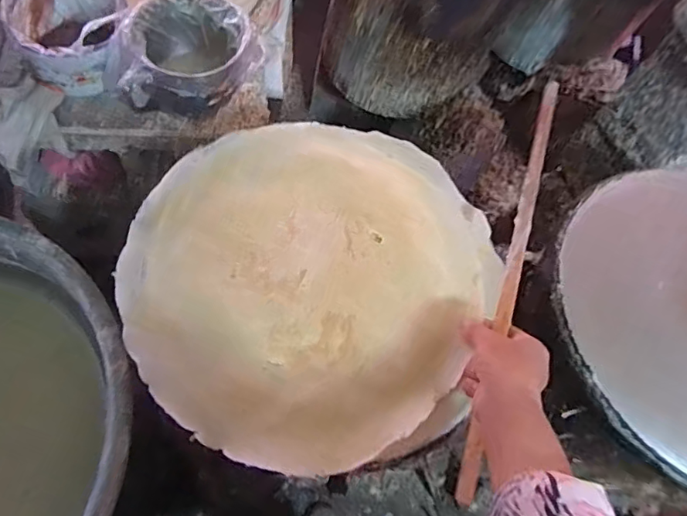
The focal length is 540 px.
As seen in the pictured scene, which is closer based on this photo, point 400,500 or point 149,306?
point 149,306

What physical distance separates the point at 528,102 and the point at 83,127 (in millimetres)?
1178

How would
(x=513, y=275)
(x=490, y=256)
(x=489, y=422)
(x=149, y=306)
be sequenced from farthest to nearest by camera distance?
(x=490, y=256) → (x=513, y=275) → (x=149, y=306) → (x=489, y=422)

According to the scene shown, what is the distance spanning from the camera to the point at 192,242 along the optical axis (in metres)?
0.546

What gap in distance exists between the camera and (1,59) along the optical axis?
0.688 meters

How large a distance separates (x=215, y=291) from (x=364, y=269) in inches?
6.21

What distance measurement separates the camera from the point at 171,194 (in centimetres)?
56.3

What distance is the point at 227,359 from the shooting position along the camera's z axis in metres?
0.517

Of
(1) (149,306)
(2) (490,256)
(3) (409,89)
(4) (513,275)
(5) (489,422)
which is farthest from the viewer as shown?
(3) (409,89)

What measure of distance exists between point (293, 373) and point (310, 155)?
0.248 m

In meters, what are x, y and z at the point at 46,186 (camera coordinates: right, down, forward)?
(-0.467, -0.112, 0.773)

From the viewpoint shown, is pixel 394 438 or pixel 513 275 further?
pixel 513 275

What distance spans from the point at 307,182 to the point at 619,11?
100.2 cm

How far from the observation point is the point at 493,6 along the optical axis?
1.011 metres

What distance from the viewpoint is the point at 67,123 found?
0.654 metres

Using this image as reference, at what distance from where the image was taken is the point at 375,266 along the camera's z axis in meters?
0.582

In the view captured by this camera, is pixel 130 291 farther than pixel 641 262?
No

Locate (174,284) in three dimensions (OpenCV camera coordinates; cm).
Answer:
(-17.3, 2.7, 52.4)

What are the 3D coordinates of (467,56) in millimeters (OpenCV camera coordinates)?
(246, -415, 1138)

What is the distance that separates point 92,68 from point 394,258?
0.443 m

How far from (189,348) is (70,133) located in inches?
14.00

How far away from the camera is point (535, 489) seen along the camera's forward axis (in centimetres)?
39.5

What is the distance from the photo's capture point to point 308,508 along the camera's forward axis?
123.7cm
